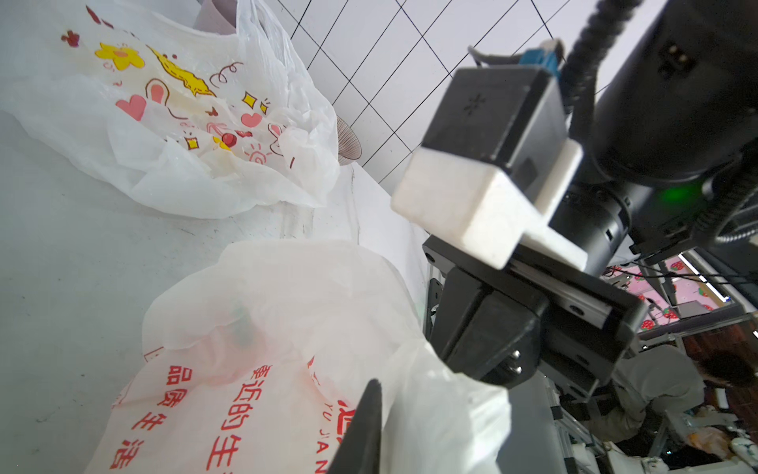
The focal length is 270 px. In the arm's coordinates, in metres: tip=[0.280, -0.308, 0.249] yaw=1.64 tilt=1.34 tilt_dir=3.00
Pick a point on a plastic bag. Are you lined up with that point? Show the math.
Plastic bag: pixel (193, 117)
Spot straight below the gripper: (392, 388)
Gap right in the picture ≈ -0.159 m
Gap up in the picture ≈ 0.293 m
Picture right, in the arm's axes = (cos(yaw), sin(yaw)) = (cos(1.64), sin(1.64)) = (-0.069, 0.998)
Picture up, in the arm's axes = (-sin(yaw), cos(yaw)) = (-0.998, -0.069)
Move = gap right * picture right + gap up * picture up = -0.159 * (-0.069, 0.998) + 0.293 * (-0.998, -0.069) = (-0.281, -0.179) m
Target = tip + move = (0.280, -0.308) + (-0.281, -0.179) = (-0.001, -0.487) m
Length of the move = sqrt((-0.281)^2 + (-0.179)^2) = 0.333 m
Lined up (within 0.02 m)? 0.333 >= 0.02, so no
